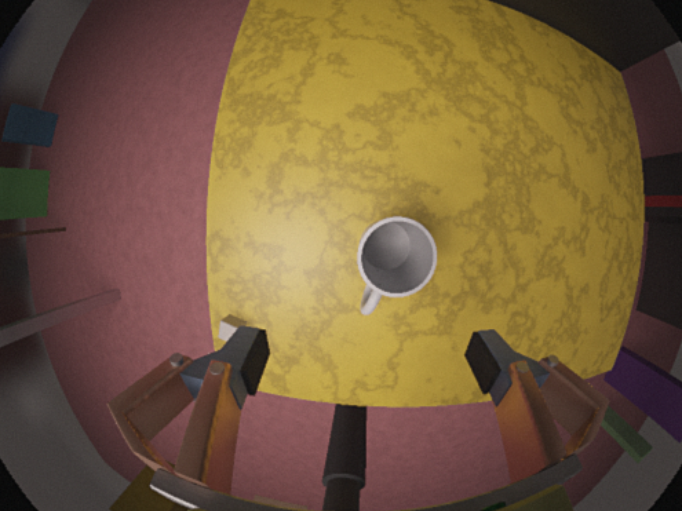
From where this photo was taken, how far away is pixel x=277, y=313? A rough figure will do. 33 cm.
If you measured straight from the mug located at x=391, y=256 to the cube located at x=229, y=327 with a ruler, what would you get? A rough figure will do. 24 cm.
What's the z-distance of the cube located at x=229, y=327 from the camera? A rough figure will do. 31 cm.
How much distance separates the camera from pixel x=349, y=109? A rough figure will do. 28 cm.
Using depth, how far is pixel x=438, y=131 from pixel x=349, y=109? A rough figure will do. 12 cm.
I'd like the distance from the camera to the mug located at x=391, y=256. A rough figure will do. 30 cm.
